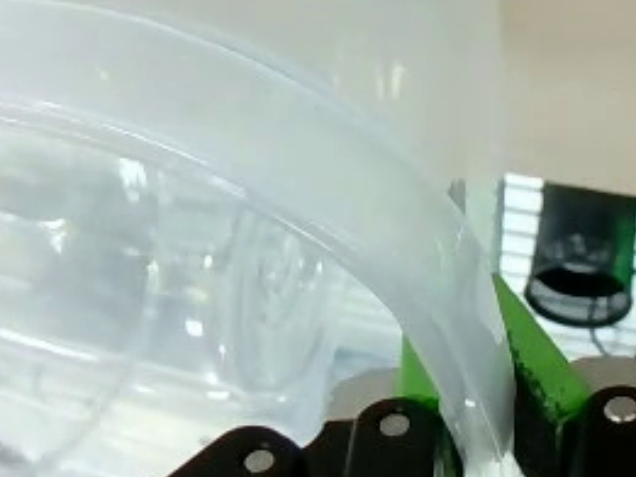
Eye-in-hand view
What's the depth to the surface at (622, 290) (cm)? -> Measured from the camera, the surface at (622, 290) is 62.4 centimetres away.
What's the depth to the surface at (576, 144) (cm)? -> Measured from the camera, the surface at (576, 144) is 43.0 centimetres away.
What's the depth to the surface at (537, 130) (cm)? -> Measured from the camera, the surface at (537, 130) is 43.0 centimetres away.
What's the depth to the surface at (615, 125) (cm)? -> Measured from the camera, the surface at (615, 125) is 41.1 centimetres away.
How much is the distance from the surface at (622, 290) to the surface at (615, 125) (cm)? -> The vector from the surface at (622, 290) to the surface at (615, 125) has a length of 24.5 centimetres.
